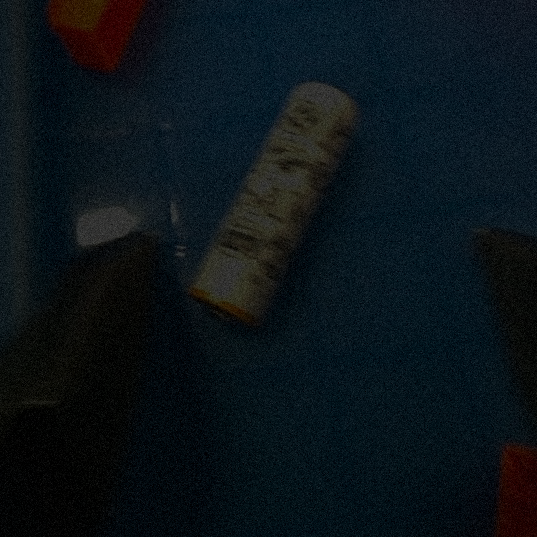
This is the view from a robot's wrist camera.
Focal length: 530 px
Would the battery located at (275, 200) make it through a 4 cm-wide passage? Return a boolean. true
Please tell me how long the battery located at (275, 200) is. 4.9 cm
